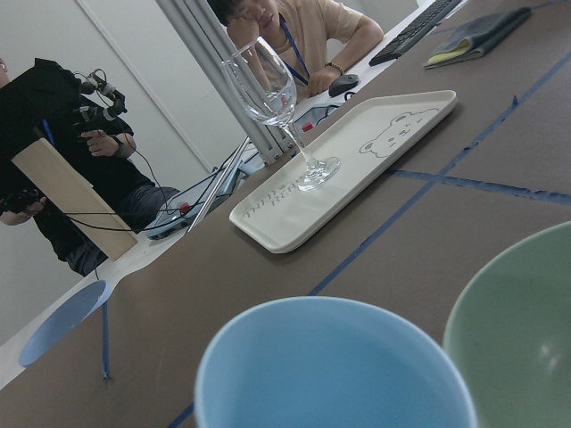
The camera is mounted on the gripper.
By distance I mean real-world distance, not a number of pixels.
distance between point x=432, y=119 and point x=193, y=295	36 cm
Euclidean distance point x=309, y=376 to point x=384, y=295	17 cm
point x=534, y=17 camera depth	60 cm
point x=169, y=238 depth from viewpoint	112 cm
extra depth of point x=193, y=295 over point x=309, y=376	35 cm
point x=167, y=265 depth from viewpoint	66 cm
lens-to-point x=384, y=295 distance	33 cm
